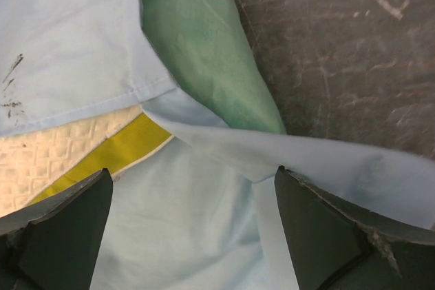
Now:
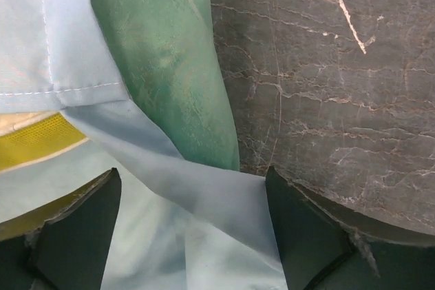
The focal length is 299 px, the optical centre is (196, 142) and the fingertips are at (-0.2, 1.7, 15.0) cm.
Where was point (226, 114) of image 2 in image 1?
[264, 94]
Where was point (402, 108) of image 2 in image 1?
out of view
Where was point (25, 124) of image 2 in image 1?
[126, 123]
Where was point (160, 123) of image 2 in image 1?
[212, 104]
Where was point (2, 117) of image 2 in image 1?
[113, 121]
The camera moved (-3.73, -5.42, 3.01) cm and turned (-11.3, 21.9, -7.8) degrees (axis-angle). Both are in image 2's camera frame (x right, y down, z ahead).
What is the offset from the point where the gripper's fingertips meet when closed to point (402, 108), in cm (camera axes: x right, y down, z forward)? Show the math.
Match in image 1: out of view, so can't triangulate
Depth by eye ~ 18.7 cm
Right of the camera ~ 13.1 cm
Down from the camera ~ -2.1 cm
From the fingertips = (right, down, depth) - fingertips = (13.1, -2.1, 18.7) - (-0.2, 1.7, 15.0) = (13.3, -3.8, 3.7) cm
Between the fingers? no
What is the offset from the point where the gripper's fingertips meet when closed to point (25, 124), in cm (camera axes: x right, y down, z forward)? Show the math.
Match in image 1: (126, 123)
Lens distortion: small
With the camera's turn undone = (126, 123) rotated by (11.3, -21.9, 7.8) degrees = (-11, 31)
Disparity in y = 31 - 124 = -93 px
Pixels from centre = 31 - 142 = -111 px
Depth = (focal length * move down - pixels from centre * move ahead) / disparity = (299 * (-5.42) - (-111) * 3.01) / (-93) = (-1620.58 - (-334.11)) / (-93) = -1286.47 / (-93) = 13.8 cm
Right of the camera = (x - centre x) * depth / focal length = (25 - 196) * 13.8 / 299 = -7.9 cm
Down from the camera = (y - centre y) * depth / focal length = (124 - 142) * 13.8 / 299 = -0.8 cm
From the fingertips = (right, down, depth) - fingertips = (-7.9, -0.8, 13.8) - (-0.2, 1.7, 15.0) = (-7.7, -2.5, -1.2) cm
Between the fingers? no
